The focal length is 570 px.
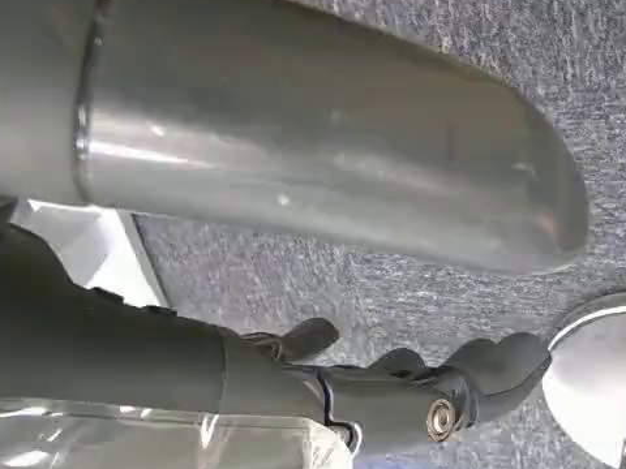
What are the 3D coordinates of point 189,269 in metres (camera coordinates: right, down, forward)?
(-0.226, 0.064, 1.107)

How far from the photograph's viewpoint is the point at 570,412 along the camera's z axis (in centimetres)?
73.7

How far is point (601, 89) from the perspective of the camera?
0.566 metres

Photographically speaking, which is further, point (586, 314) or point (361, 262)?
point (361, 262)

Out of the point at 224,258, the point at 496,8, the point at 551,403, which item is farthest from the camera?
the point at 224,258

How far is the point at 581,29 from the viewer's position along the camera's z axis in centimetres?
54.8

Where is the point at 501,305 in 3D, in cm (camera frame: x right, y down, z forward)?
(26.5, 10.1, 77.0)

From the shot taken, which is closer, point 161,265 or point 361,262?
point 361,262

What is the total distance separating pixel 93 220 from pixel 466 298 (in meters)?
0.700

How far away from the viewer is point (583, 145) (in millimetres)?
605

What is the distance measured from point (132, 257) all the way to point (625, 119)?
2.951 ft

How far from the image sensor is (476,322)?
80.9 cm

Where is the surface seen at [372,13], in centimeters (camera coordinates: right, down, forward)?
(7.2, -26.8, 67.0)

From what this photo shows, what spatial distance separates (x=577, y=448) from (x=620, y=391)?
0.187 meters

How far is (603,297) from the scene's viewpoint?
2.206 feet

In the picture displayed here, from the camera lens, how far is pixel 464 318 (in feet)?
2.681

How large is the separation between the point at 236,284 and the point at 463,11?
0.641 meters

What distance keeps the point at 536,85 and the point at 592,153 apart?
10.1 centimetres

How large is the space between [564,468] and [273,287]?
562mm

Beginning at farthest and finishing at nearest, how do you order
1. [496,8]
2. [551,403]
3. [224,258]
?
[224,258] → [551,403] → [496,8]

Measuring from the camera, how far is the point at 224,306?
1.110 m

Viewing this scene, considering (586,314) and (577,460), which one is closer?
(586,314)

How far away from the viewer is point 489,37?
606 mm
